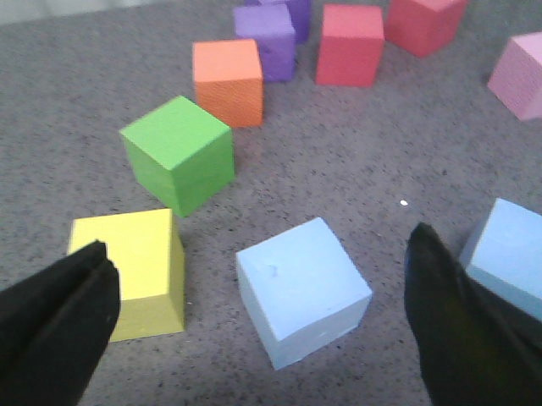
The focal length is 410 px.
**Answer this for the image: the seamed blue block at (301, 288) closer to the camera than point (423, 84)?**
yes

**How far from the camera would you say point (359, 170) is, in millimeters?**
approx. 372 mm

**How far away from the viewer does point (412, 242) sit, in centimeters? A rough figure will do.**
approx. 10 cm

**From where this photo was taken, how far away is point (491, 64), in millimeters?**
approx. 471 mm

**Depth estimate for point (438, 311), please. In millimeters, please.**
approx. 87 mm

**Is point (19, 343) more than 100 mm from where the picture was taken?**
no

